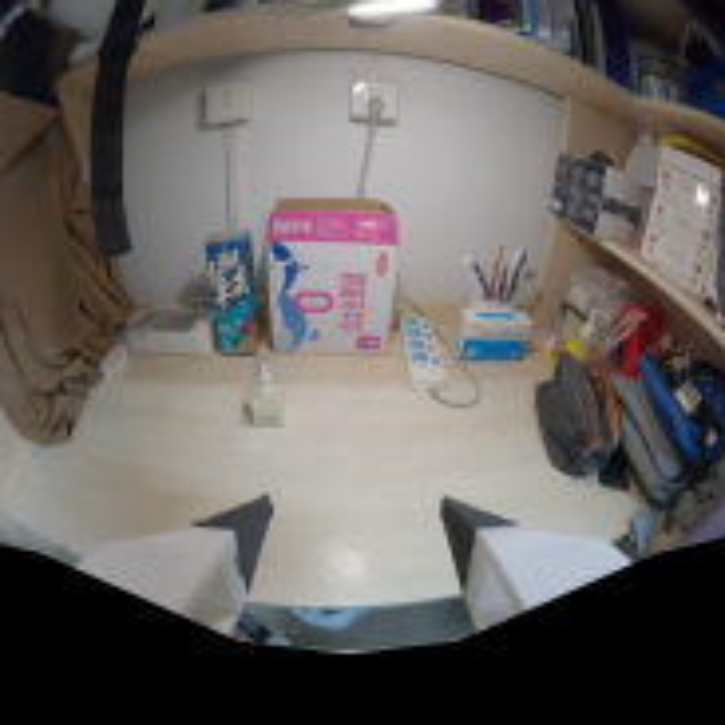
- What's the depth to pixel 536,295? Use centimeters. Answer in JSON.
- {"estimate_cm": 77.1}
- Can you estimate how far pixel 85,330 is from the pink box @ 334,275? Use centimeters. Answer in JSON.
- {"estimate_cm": 48.1}
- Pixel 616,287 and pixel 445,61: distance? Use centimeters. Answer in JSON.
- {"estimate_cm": 60.8}
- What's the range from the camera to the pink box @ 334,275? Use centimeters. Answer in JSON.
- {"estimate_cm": 57.8}
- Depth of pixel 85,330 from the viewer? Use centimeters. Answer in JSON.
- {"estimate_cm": 48.2}
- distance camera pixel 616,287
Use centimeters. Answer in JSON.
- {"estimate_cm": 59.9}
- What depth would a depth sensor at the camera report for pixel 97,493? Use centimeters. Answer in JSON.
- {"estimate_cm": 36.0}
